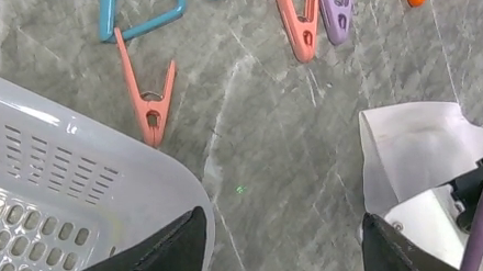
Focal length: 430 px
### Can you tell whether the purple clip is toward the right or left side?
right

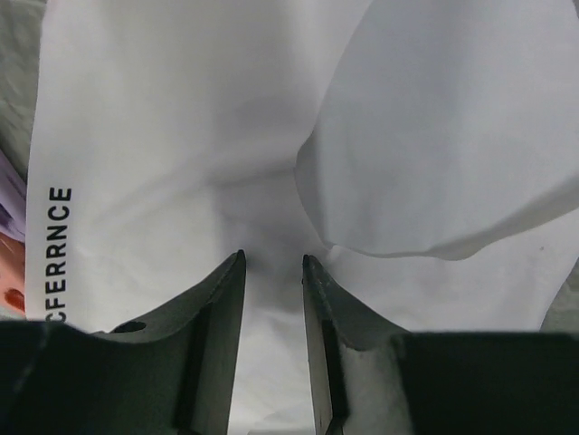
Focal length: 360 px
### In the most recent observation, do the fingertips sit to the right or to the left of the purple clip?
right

